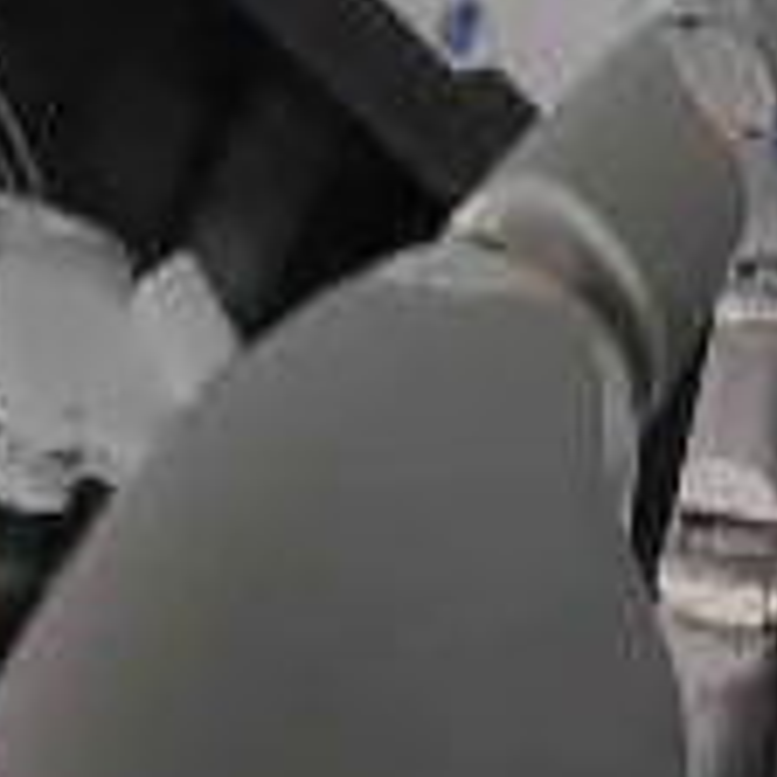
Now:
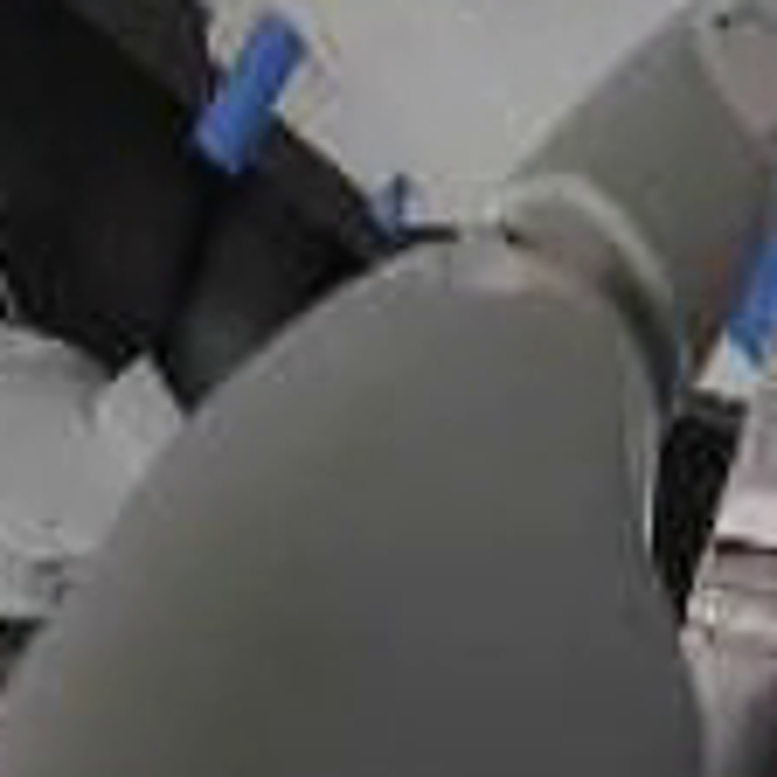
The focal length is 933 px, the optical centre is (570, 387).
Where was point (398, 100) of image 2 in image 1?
out of view
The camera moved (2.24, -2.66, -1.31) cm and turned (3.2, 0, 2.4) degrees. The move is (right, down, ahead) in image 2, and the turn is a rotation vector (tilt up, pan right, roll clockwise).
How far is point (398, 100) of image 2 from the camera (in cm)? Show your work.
Same point in image 1: out of view, so can't triangulate
Estimated depth ~ 26.9 cm
